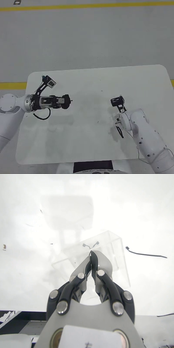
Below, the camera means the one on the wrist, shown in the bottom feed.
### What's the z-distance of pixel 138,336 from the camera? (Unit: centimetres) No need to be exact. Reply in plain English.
Seen from the camera, pixel 138,336 lies at a depth of 5 cm.

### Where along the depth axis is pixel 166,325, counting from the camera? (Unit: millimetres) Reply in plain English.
From the lens, pixel 166,325 is about 2066 mm away.

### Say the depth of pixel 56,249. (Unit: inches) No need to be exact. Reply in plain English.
Pixel 56,249 has a depth from the camera of 5 in.

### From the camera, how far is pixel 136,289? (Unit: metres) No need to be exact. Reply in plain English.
Pixel 136,289 lies at roughly 0.20 m from the camera.

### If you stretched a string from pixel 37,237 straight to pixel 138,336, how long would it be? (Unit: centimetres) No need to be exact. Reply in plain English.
The vector from pixel 37,237 to pixel 138,336 has a length of 16 cm.

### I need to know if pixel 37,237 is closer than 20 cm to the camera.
yes

